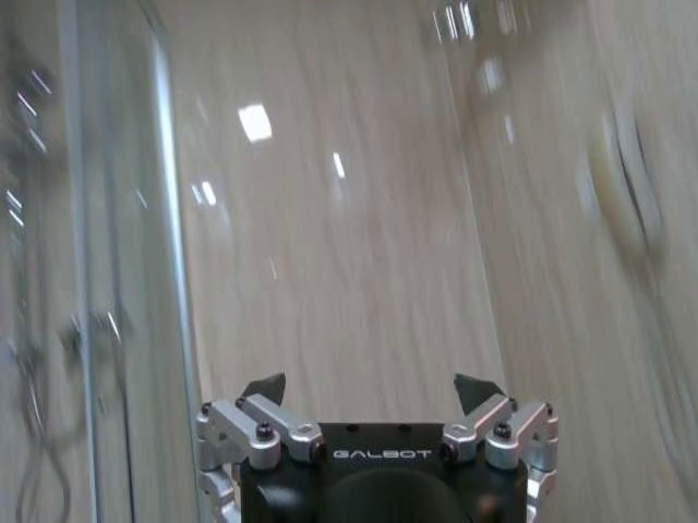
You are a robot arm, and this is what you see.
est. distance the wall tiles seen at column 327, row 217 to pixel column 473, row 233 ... 305 mm
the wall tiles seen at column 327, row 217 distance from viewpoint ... 722 mm
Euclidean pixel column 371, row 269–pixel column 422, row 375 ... 187 mm
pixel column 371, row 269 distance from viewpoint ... 720 mm
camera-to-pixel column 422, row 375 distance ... 707 mm
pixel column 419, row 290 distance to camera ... 723 mm
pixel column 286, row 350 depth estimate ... 690 mm
